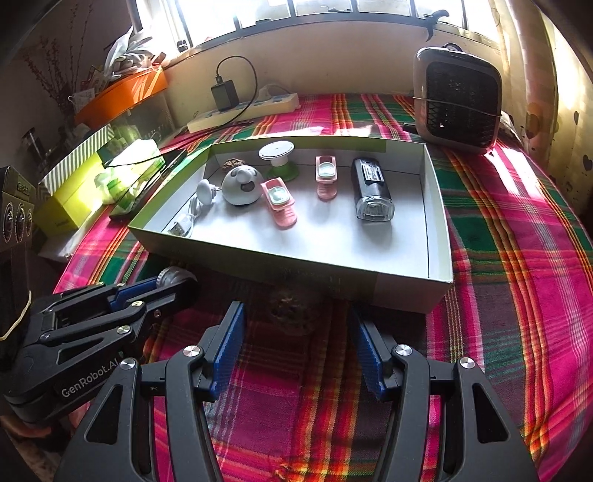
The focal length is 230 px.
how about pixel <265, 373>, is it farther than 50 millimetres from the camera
Yes.
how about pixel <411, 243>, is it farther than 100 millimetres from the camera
Yes.
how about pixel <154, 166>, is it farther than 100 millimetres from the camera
Yes.
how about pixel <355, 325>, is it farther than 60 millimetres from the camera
Yes.
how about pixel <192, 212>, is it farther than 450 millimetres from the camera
No.
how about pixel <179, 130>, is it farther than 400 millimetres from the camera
Yes.
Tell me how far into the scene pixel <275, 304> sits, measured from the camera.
110 millimetres.
